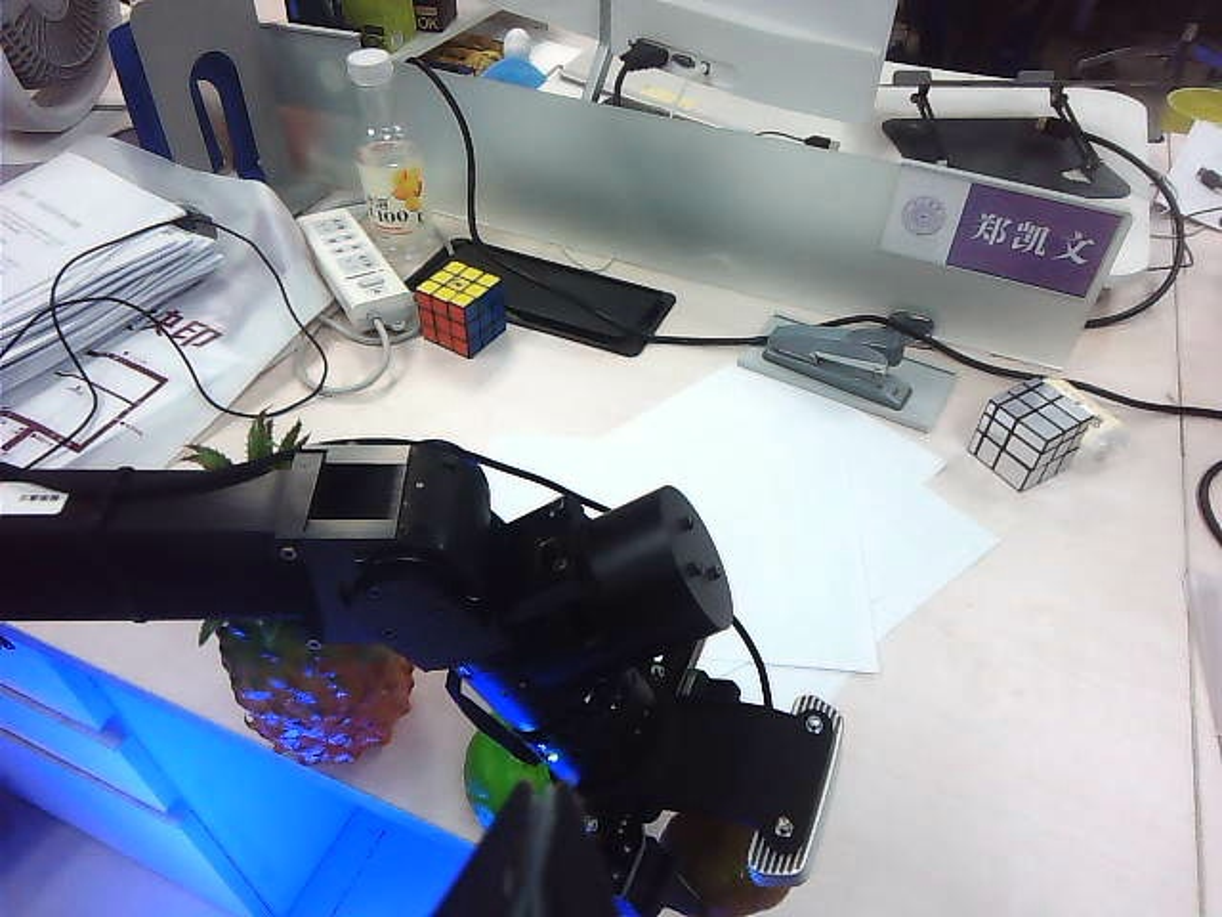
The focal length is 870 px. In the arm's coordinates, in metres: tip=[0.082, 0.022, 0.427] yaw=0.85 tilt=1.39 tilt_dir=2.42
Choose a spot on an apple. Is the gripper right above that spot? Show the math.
Apple: at (499, 772)
Going straight down, the gripper lands: below the image
Error right in the image ~ -0.055 m
Error up in the image ~ 0.187 m
Image right, in the arm's axes = (cos(yaw), sin(yaw)) = (cos(0.85), sin(0.85)) = (0.660, 0.751)
Image up, in the arm's axes = (-sin(yaw), cos(yaw)) = (-0.751, 0.660)
Move = error right * image right + error up * image up = -0.055 * (0.660, 0.751) + 0.187 * (-0.751, 0.660) = (-0.177, 0.082) m
New position = tip + move = (0.082, 0.022) + (-0.177, 0.082) = (-0.095, 0.104) m
Length of the move = sqrt((-0.177)**2 + 0.082**2) = 0.195 m
Lined up (within 0.02 m)? 0.195 >= 0.02, so no
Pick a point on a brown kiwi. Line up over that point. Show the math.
Brown kiwi: at (711, 875)
Going straight down, the gripper lands: below the image
Error right in the image ~ 0.054 m
Error up in the image ~ 0.129 m
Image right, in the arm's axes = (cos(yaw), sin(yaw)) = (cos(0.85), sin(0.85)) = (0.660, 0.751)
Image up, in the arm's axes = (-sin(yaw), cos(yaw)) = (-0.751, 0.660)
Move = error right * image right + error up * image up = 0.054 * (0.660, 0.751) + 0.129 * (-0.751, 0.660) = (-0.061, 0.126) m
New position = tip + move = (0.082, 0.022) + (-0.061, 0.126) = (0.021, 0.148) m
Length of the move = sqrt((-0.061)**2 + 0.126**2) = 0.140 m
Lined up to begin with (within 0.02 m)? 0.140 >= 0.02, so no
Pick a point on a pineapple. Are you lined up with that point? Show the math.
Pineapple: at (304, 688)
Going straight down, the gripper lands: below the image
Error right in the image ~ -0.160 m
Error up in the image ~ 0.214 m
Image right, in the arm's axes = (cos(yaw), sin(yaw)) = (cos(0.85), sin(0.85)) = (0.660, 0.751)
Image up, in the arm's axes = (-sin(yaw), cos(yaw)) = (-0.751, 0.660)
Move = error right * image right + error up * image up = -0.160 * (0.660, 0.751) + 0.214 * (-0.751, 0.660) = (-0.266, 0.021) m
New position = tip + move = (0.082, 0.022) + (-0.266, 0.021) = (-0.184, 0.043) m
Length of the move = sqrt((-0.266)**2 + 0.021**2) = 0.267 m
Lined up (within 0.02 m)? 0.267 >= 0.02, so no
